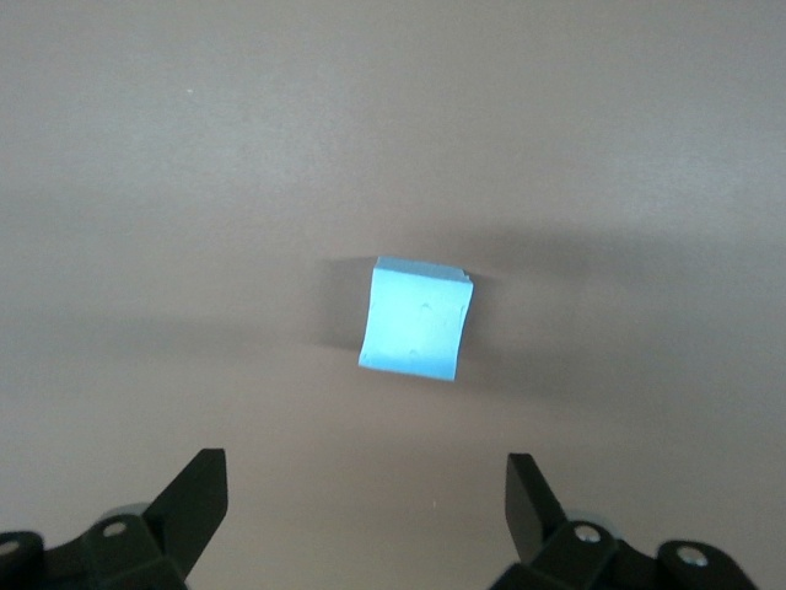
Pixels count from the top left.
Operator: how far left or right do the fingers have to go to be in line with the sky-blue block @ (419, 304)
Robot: Just about 2.4 cm to the right.
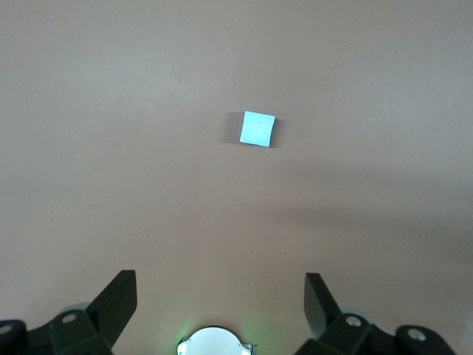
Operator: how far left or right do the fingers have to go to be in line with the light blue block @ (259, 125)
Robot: Just about 4.9 cm to the right.
